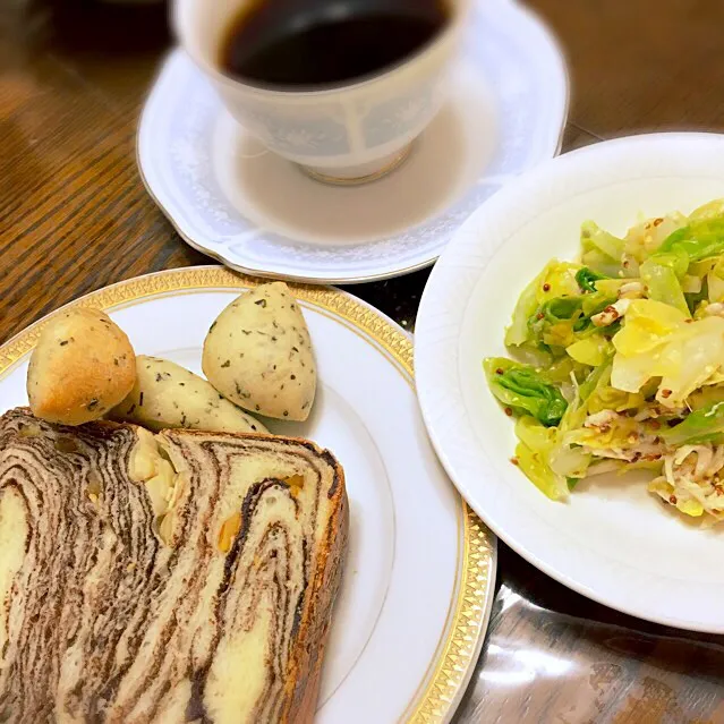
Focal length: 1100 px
estimated width of the teardrop-shaped bread roll near <263, 354> ... 3.6 cm.
the teardrop-shaped bread roll near <263, 354> depth estimate ... 35.8 cm.
the herb-speckled bread roll near <179, 401> distance from lens ... 36.4 cm.
